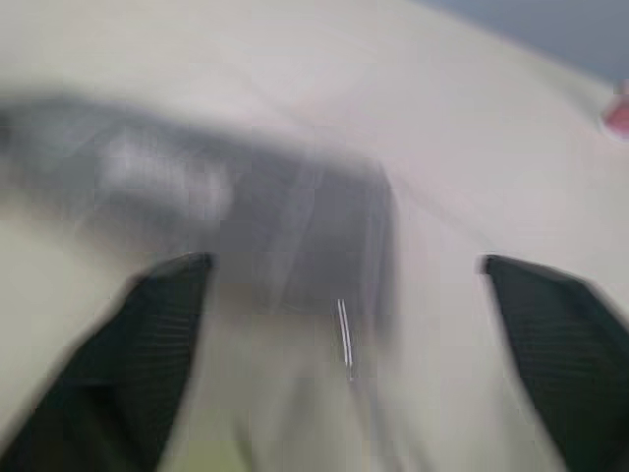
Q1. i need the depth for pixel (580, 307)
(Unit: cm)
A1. 6.8 centimeters

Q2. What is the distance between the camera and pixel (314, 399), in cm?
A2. 15.2 centimeters

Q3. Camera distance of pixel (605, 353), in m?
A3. 0.061 meters

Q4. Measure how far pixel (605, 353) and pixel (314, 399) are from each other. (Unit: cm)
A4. 11.1 centimeters

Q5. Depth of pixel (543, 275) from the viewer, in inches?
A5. 3.1 inches

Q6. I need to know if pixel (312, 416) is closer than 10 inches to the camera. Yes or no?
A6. yes

